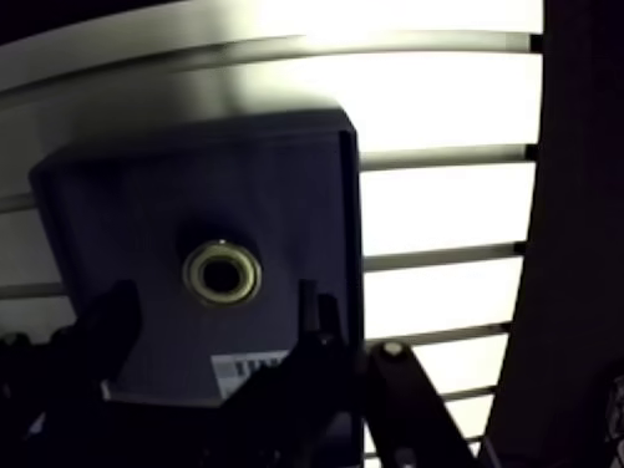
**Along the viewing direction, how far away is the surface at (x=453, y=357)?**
roughly 9.9in

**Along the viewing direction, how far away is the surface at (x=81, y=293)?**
roughly 7.9in

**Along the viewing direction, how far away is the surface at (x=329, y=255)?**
roughly 8.2in

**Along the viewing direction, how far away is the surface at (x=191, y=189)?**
roughly 7.5in

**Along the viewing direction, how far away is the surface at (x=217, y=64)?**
roughly 7.0in

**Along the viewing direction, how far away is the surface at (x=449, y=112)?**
roughly 7.4in

